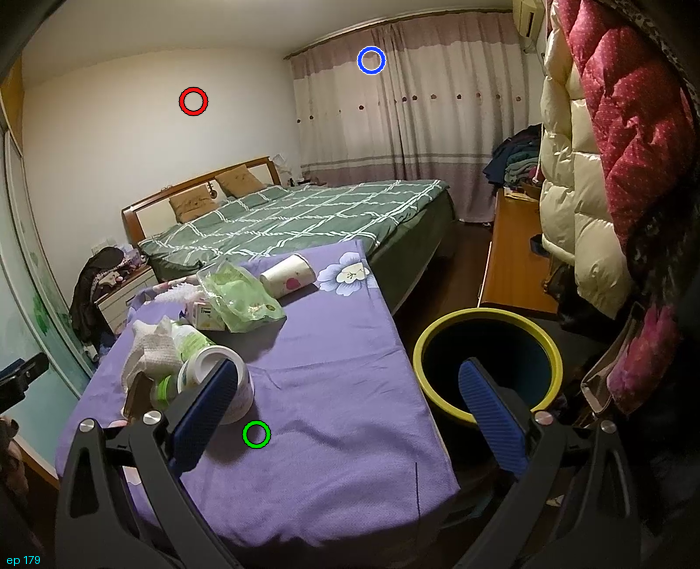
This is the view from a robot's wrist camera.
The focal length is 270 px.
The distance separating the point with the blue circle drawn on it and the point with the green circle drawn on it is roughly 350 cm.
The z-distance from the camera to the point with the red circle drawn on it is 198 cm.
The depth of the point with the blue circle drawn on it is 231 cm.
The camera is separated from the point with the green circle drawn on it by 24 cm.
